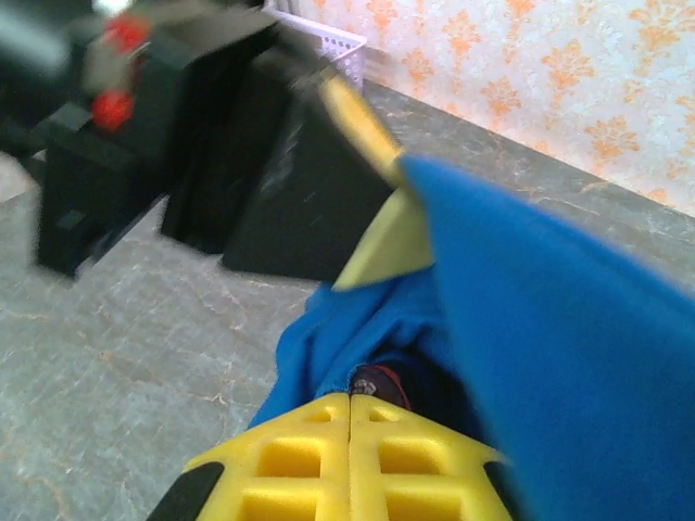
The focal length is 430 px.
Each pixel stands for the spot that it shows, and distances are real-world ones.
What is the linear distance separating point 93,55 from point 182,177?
40 mm

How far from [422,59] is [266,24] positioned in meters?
0.55

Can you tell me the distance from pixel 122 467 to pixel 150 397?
55 millimetres

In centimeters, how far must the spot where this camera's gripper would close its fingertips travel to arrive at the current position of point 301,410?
1.6

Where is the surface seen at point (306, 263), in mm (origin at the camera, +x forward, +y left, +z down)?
(122, 13, 2)

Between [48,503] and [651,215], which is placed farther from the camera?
[651,215]

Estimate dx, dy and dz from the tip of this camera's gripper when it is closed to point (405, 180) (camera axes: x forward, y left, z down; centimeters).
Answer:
(2.0, -1.4, -5.6)

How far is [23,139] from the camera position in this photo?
0.355 feet

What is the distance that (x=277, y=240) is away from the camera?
11.8 cm

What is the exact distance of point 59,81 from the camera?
0.320ft

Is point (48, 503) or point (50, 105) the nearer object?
point (50, 105)

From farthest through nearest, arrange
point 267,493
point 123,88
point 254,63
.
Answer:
point 254,63 → point 123,88 → point 267,493

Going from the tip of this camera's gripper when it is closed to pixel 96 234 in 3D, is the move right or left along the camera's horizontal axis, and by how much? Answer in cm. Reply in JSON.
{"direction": "left", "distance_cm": 5.8}

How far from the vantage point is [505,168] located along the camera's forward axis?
510mm

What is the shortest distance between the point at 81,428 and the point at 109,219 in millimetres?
346

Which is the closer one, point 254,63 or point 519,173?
point 254,63

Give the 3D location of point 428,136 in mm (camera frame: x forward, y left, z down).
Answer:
(566, -102, -161)

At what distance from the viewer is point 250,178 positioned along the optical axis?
114 millimetres

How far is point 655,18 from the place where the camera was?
38.3 cm

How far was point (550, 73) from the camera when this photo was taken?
480 mm

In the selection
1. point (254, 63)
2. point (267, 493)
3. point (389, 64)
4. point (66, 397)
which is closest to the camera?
point (267, 493)

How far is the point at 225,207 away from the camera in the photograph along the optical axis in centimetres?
12.0

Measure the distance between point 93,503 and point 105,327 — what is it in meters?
0.16

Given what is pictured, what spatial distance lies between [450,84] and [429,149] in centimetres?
11.6

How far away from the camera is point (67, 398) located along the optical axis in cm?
36.7

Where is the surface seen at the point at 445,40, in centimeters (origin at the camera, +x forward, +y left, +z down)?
(55.7, -12.4, -28.6)

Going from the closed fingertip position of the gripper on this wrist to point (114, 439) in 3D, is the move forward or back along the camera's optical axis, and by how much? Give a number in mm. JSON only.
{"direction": "forward", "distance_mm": 247}
